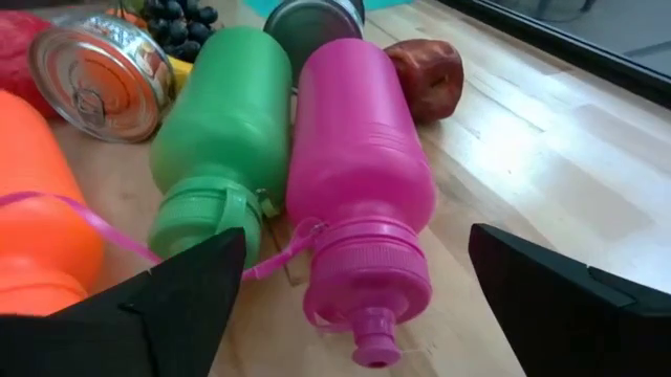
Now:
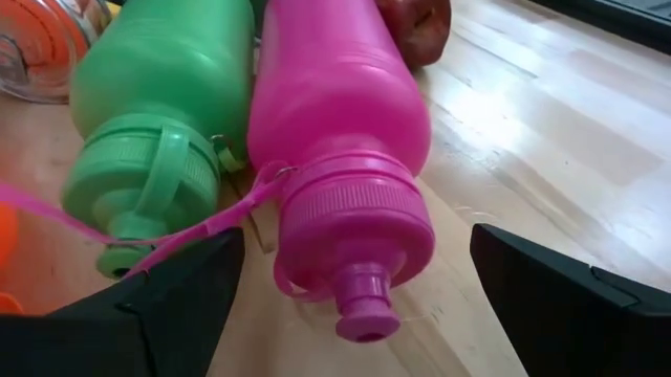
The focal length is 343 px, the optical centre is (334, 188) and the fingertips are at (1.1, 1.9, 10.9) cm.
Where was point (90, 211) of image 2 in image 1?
[169, 250]
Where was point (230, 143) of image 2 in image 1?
[270, 195]
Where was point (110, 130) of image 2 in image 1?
[185, 189]
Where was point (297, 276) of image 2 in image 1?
[322, 312]
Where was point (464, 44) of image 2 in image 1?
[478, 95]
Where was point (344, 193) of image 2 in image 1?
[363, 253]
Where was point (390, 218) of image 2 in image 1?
[397, 275]
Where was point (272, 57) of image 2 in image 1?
[306, 126]
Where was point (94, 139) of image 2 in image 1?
[173, 196]
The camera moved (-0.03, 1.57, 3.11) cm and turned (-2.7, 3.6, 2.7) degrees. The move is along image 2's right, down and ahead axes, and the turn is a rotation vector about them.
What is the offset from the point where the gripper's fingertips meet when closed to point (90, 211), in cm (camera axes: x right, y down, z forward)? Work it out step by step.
Same point in image 1: (169, 250)
Lens distortion: small
Corrected for the turn = (169, 250) rotated by (2.7, -3.6, -2.7) degrees = (146, 244)
Shift in x = 146 − 90 = 56 px
Pixels from centre = 146 − 334 = -188 px
Depth = (focal length × move right − pixels from centre × move ahead) ÷ shift = (343 × (-0.03) − (-188) × 3.11) ÷ 56 = (-10.29 − (-584.68)) ÷ 56 = 574.39 ÷ 56 = 10.3 cm
Right of the camera = (x − centre x) × depth ÷ focal length = (90 − 334) × 10.3 ÷ 343 = -7.3 cm
Down from the camera = (y − centre y) × depth ÷ focal length = (211 − 188) × 10.3 ÷ 343 = 0.7 cm
Offset = (right, down, depth) − fingertips = (-7.3, 0.7, 10.3) − (1.1, 1.9, 10.9) = (-8.4, -1.2, -0.6) cm
Would the fingertips close on that exact spot? no
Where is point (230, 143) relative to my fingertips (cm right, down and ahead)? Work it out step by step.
Same point in image 1: (270, 195)
Lens distortion: small
Corrected for the turn = (270, 195) rotated by (2.7, -3.6, -2.7) degrees = (247, 182)
Shift in y = 182 − 143 = 39 px
Pixels from centre = 182 − 188 = -6 px
Depth = (focal length × move down − pixels from centre × move ahead) ÷ shift = (343 × 1.57 − (-6) × 3.11) ÷ 39 = (538.51 − (-18.66)) ÷ 39 = 557.17 ÷ 39 = 14.3 cm
Right of the camera = (x − centre x) × depth ÷ focal length = (230 − 334) × 14.3 ÷ 343 = -4.3 cm
Down from the camera = (y − centre y) × depth ÷ focal length = (143 − 188) × 14.3 ÷ 343 = -1.9 cm
Offset = (right, down, depth) − fingertips = (-4.3, -1.9, 14.3) − (1.1, 1.9, 10.9) = (-5.4, -3.8, 3.4) cm
Would the fingertips close on that exact spot? no
